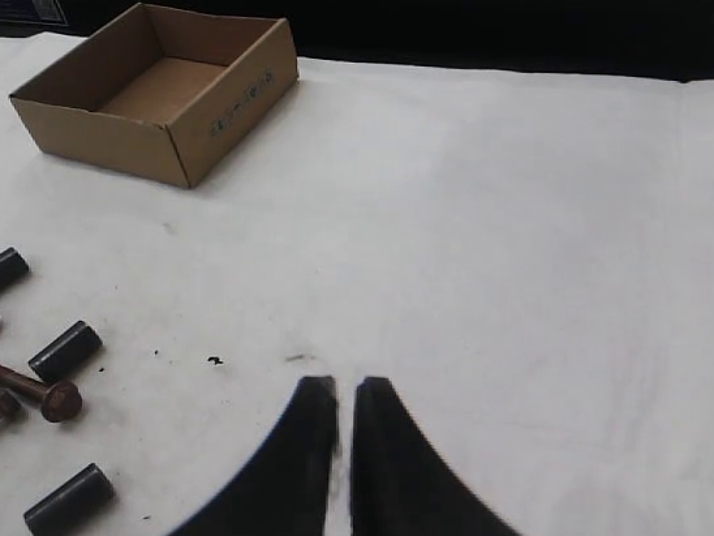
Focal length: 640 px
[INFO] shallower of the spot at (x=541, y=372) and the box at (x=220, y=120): the spot at (x=541, y=372)
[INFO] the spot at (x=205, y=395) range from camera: 12.8 in
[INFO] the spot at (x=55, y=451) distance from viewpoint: 12.3 in
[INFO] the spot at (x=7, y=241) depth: 17.0 in
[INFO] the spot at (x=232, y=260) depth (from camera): 15.4 in
